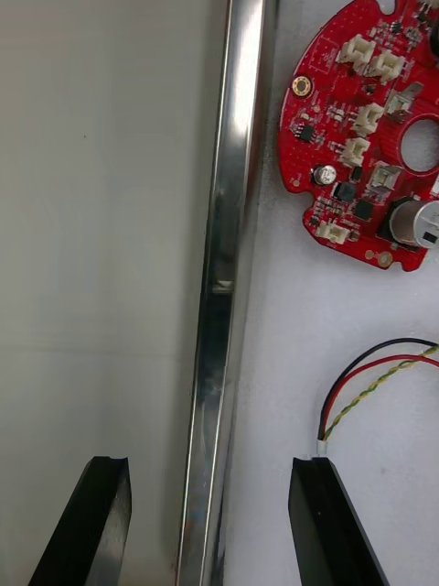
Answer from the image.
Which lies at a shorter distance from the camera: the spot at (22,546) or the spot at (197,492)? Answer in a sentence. It looks like the spot at (197,492) is nearer.
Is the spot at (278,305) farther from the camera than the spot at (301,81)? yes
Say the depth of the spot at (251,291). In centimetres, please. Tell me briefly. Depth: 15.0 centimetres.
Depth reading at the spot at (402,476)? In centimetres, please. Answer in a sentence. The spot at (402,476) sits about 16.8 centimetres away.
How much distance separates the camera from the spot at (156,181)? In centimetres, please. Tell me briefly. 14.4 centimetres or so.
